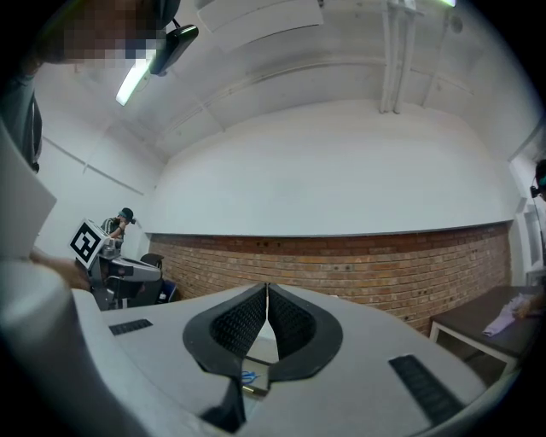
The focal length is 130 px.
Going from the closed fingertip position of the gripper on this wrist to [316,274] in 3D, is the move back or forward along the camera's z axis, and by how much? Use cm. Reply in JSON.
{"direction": "forward", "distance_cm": 81.8}

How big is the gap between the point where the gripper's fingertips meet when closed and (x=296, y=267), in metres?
0.975

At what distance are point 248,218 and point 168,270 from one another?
1.536 meters

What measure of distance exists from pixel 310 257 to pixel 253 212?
599mm

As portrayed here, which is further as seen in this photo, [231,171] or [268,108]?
[268,108]

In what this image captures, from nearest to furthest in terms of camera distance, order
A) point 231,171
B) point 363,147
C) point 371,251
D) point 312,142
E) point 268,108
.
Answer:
point 371,251
point 363,147
point 312,142
point 231,171
point 268,108

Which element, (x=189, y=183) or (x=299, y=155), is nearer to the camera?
(x=299, y=155)

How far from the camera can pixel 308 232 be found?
35.70 inches

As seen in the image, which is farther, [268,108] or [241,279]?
[268,108]

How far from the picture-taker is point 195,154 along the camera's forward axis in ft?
6.157

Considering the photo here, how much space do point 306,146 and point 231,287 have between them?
155.7cm

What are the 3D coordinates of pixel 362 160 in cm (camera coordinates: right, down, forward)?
(79.9, -51.0, 92.6)

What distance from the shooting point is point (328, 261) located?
3.029 feet

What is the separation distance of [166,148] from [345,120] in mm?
3213

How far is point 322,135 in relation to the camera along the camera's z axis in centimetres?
114.1

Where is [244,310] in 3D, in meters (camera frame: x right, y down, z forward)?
(-0.018, 0.063, 0.077)

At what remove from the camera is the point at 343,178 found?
0.937 meters

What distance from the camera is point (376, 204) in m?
0.792

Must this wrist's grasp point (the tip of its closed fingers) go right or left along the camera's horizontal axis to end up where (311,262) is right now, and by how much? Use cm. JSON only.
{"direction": "right", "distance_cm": 33.6}

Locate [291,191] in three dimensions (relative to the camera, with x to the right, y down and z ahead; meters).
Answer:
(0.176, -0.226, 1.055)

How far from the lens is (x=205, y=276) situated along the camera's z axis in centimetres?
126.3

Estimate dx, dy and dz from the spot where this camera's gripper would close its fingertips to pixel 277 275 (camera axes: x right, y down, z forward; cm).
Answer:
(6.9, 41.9, 91.7)

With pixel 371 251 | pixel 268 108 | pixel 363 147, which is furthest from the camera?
pixel 268 108

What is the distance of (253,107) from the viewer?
4.904 feet

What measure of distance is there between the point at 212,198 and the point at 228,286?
3.094 feet

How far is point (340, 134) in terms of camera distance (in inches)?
42.29

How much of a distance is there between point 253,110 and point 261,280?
2152 mm
